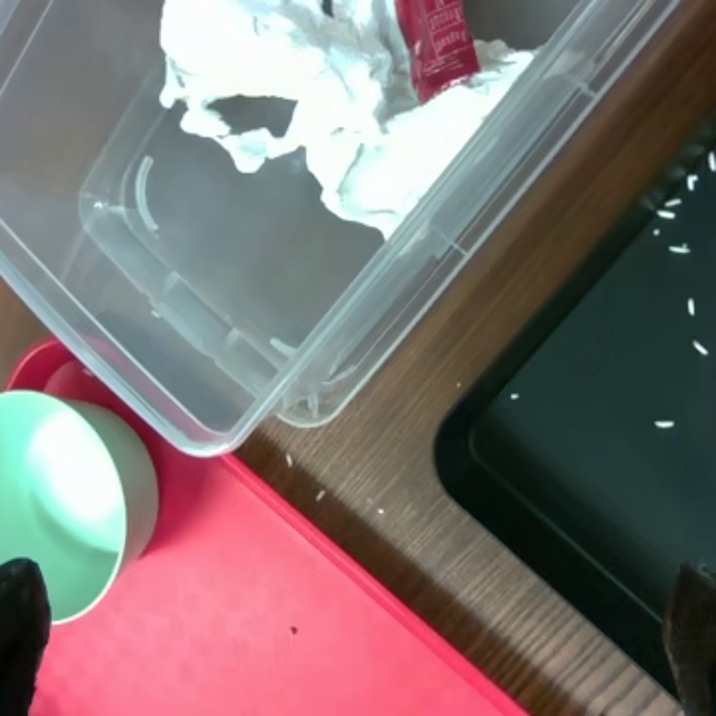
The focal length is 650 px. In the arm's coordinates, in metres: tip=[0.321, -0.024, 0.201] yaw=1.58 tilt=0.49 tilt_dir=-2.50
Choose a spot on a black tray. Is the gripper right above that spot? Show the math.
Black tray: at (615, 498)
Where the gripper would land: (496, 418)
Offset right in the picture: about 0.052 m
Offset up in the picture: about -0.032 m
Picture right, in the arm's axes = (cos(yaw), sin(yaw)) = (cos(1.58), sin(1.58)) = (-0.009, 1.000)
Picture up, in the arm's axes = (-sin(yaw), cos(yaw)) = (-1.000, -0.009)
Move = offset right * picture right + offset up * picture up = 0.052 * (-0.009, 1.000) + (-0.032) * (-1.000, -0.009) = (0.032, 0.052) m
Target = tip + move = (0.321, -0.024) + (0.032, 0.052) = (0.353, 0.028) m
Length of the move = sqrt(0.032^2 + 0.052^2) = 0.061 m
Lined up (within 0.02 m)? 0.061 >= 0.02, so no
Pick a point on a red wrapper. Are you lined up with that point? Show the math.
Red wrapper: at (438, 56)
Where the gripper would land: (496, 418)
Offset right in the picture: about -0.022 m
Offset up in the picture: about 0.148 m
Picture right, in the arm's axes = (cos(yaw), sin(yaw)) = (cos(1.58), sin(1.58)) = (-0.009, 1.000)
Picture up, in the arm's axes = (-sin(yaw), cos(yaw)) = (-1.000, -0.009)
Move = offset right * picture right + offset up * picture up = -0.022 * (-0.009, 1.000) + 0.148 * (-1.000, -0.009) = (-0.148, -0.023) m
Target = tip + move = (0.321, -0.024) + (-0.148, -0.023) = (0.173, -0.047) m
Length of the move = sqrt((-0.148)^2 + (-0.023)^2) = 0.150 m
Lined up (within 0.02 m)? 0.150 >= 0.02, so no
